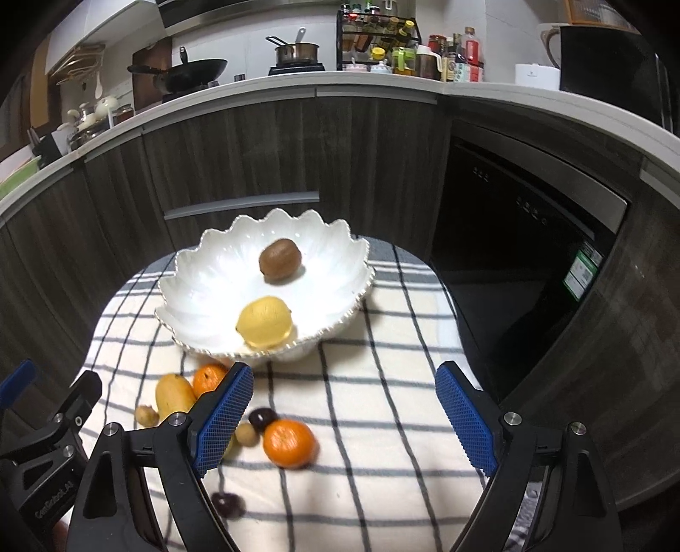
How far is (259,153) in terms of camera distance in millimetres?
690

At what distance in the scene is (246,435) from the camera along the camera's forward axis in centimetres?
20.6

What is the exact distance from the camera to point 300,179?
30.06 inches

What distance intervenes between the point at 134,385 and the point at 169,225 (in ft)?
2.559

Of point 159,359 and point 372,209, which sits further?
point 372,209

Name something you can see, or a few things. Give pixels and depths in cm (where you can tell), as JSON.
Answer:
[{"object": "blurred dark fruit", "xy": [228, 505]}, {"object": "white scalloped bowl", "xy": [204, 280], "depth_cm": 36.0}]

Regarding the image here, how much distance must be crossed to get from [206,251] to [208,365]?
0.209 meters

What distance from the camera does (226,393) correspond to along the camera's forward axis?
85 millimetres

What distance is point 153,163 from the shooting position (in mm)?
637

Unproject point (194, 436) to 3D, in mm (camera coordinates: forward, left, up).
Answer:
(62, 46, -44)

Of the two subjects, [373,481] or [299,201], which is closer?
[373,481]

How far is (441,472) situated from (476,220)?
1.967 feet

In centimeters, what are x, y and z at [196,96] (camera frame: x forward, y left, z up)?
(50.9, 42.8, 57.0)

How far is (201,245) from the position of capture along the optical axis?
36.8 centimetres

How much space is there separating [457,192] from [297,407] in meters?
0.700

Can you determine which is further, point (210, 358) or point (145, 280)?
point (145, 280)

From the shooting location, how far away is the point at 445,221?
783mm

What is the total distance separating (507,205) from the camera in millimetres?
454
